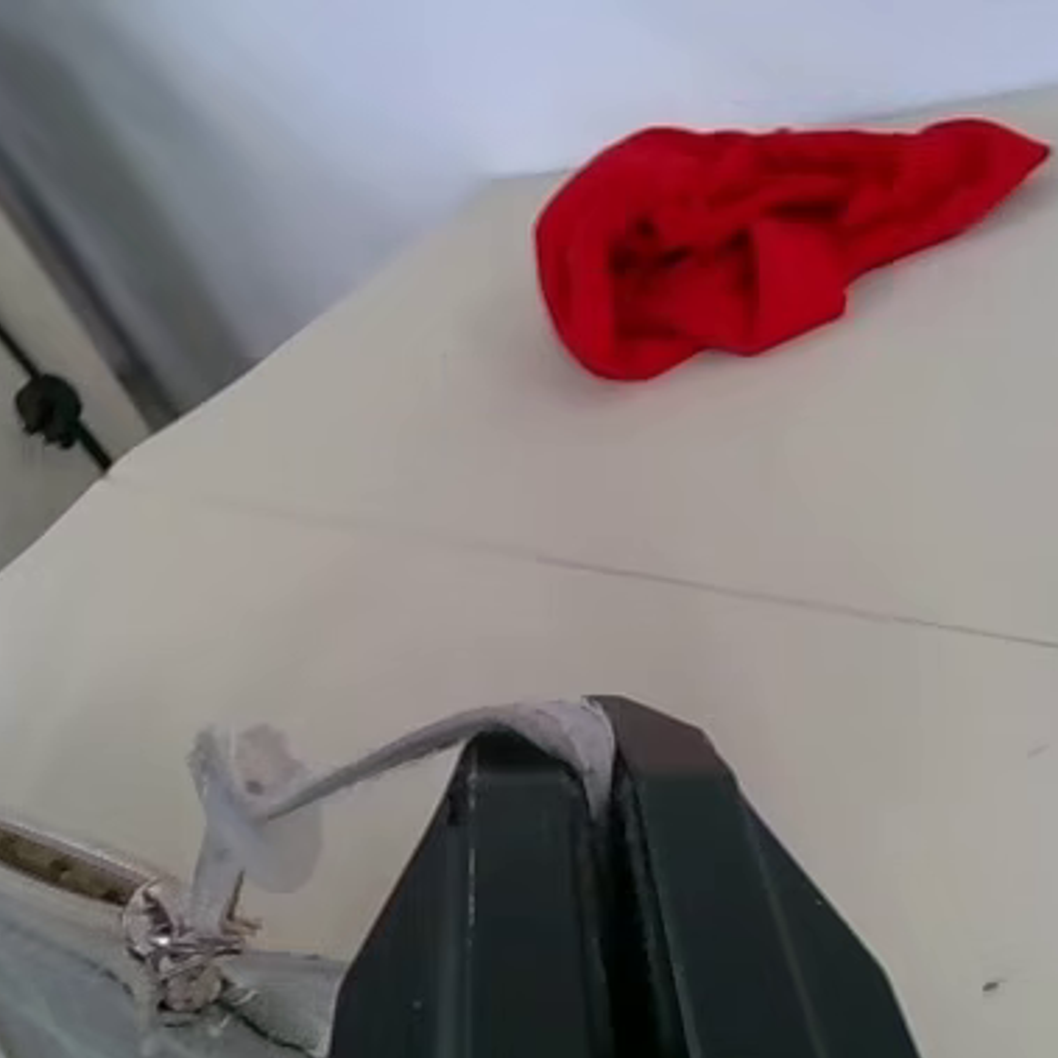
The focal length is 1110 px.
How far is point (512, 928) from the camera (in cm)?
6.3
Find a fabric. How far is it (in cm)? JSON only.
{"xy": [724, 238], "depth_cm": 53.6}
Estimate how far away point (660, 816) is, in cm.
7.2
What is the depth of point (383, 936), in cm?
6.9
